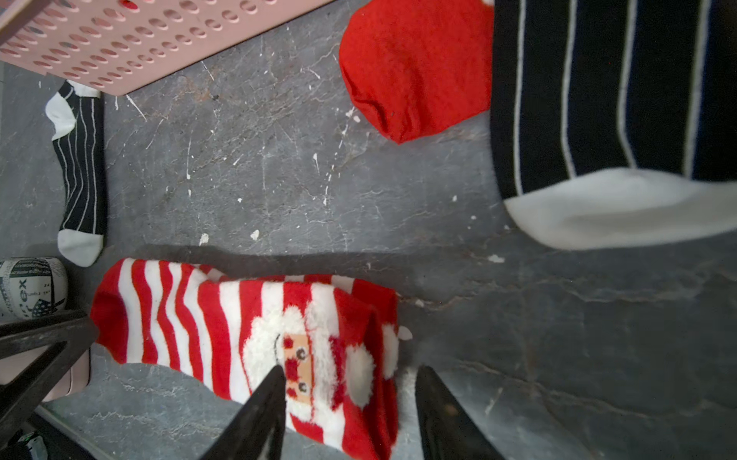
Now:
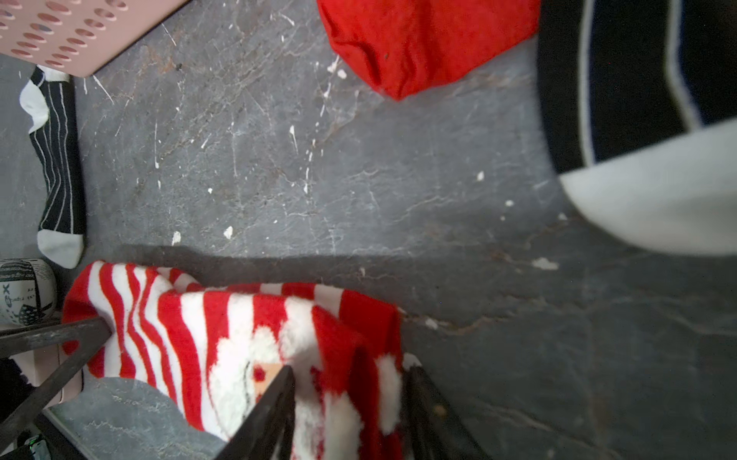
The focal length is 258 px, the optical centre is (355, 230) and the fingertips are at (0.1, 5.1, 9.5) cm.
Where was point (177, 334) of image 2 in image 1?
[212, 316]
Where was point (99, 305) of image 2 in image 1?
[127, 297]
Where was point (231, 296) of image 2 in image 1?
[264, 283]
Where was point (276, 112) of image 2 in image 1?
[302, 142]
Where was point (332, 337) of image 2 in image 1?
[350, 311]
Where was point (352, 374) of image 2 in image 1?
[365, 333]
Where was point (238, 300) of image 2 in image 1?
[271, 286]
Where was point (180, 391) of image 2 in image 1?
[209, 367]
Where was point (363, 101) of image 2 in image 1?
[372, 140]
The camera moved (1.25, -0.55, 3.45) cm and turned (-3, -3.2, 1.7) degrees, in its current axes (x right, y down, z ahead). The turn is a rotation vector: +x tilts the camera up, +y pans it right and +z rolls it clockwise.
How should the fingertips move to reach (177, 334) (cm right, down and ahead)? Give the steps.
In image 1: (212, 316)
Lens distortion: small
Corrected for the turn = (212, 316) rotated by (3, 3.2, -1.7) degrees = (235, 303)
Disparity in x = 235 - 177 = 58 px
Pixels from centre = 235 - 355 = -120 px
Depth = (focal length * move right - pixels from centre * move ahead) / disparity = (258 * 1.25 - (-120) * 3.45) / 58 = (322.5 - (-414)) / 58 = 736.5 / 58 = 12.7 cm
Right of the camera ≈ -8.7 cm
Down from the camera ≈ 4.8 cm
From the fingertips = (right, down, depth) - fingertips = (-8.7, 4.8, 12.7) - (0.1, 5.1, 9.5) = (-8.8, -0.3, 3.2) cm
Would the fingertips close on that exact spot? no
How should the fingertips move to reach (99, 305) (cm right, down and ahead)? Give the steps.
In image 1: (127, 297)
Lens distortion: small
Corrected for the turn = (127, 297) rotated by (3, 3.2, -1.7) degrees = (156, 286)
Disparity in x = 156 - 99 = 57 px
Pixels from centre = 156 - 355 = -199 px
Depth = (focal length * move right - pixels from centre * move ahead) / disparity = (258 * 1.25 - (-199) * 3.45) / 57 = (322.5 - (-686.55)) / 57 = 1009.05 / 57 = 17.7 cm
Right of the camera ≈ -17.5 cm
Down from the camera ≈ 4.8 cm
From the fingertips = (right, down, depth) - fingertips = (-17.5, 4.8, 17.7) - (0.1, 5.1, 9.5) = (-17.6, -0.3, 8.2) cm
Would the fingertips close on that exact spot? no
